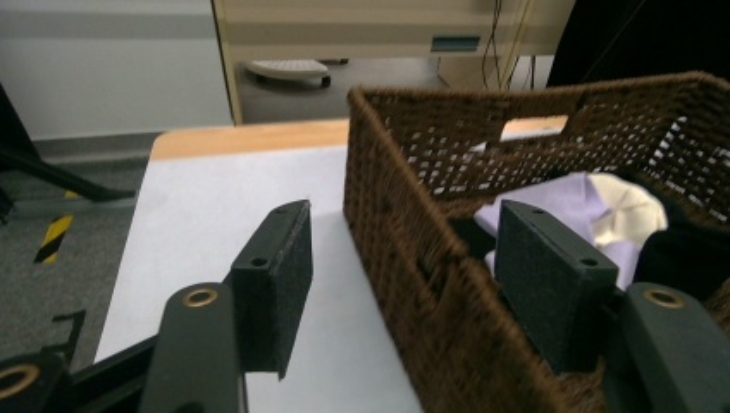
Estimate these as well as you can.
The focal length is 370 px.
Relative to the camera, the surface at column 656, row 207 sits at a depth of 30.6 centimetres.
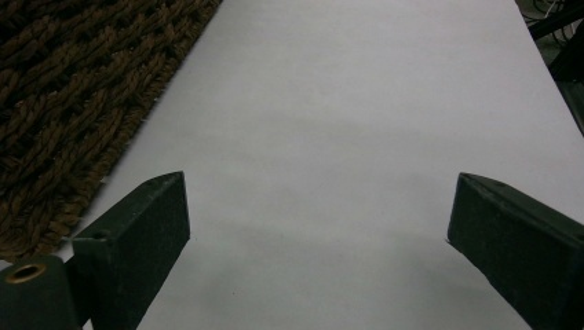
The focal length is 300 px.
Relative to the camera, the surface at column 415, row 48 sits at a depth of 18.1 centimetres.
